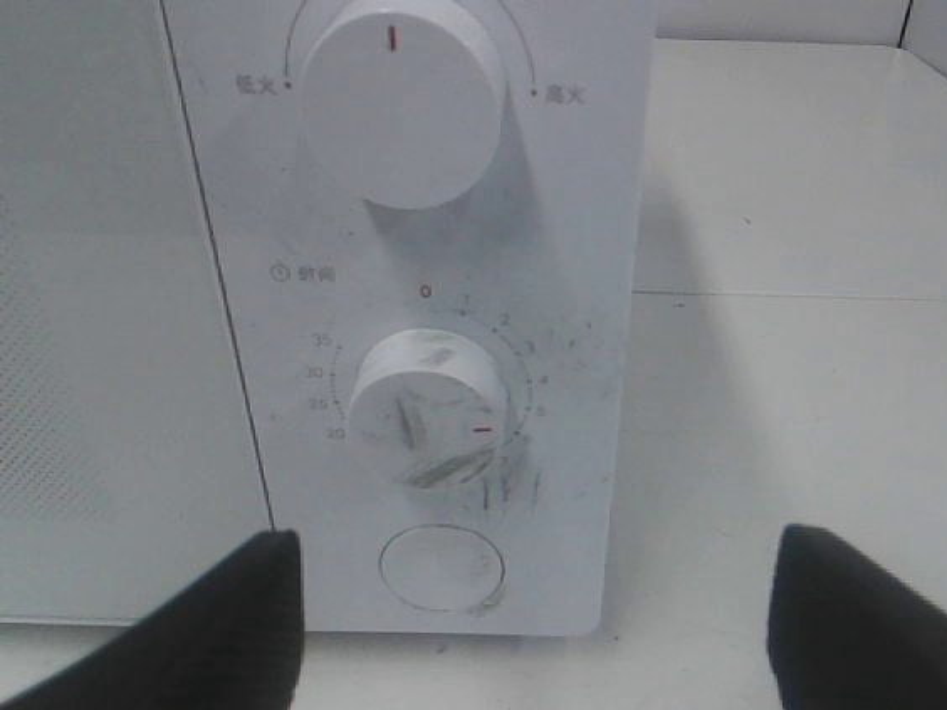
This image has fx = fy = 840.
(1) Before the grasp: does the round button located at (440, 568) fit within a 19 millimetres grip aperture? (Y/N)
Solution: N.
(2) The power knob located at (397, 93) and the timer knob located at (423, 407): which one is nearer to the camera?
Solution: It's the power knob.
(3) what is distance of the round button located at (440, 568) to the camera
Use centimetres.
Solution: It's 24.0 centimetres away.
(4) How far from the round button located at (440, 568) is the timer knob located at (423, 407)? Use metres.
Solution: It comes to 0.071 metres.
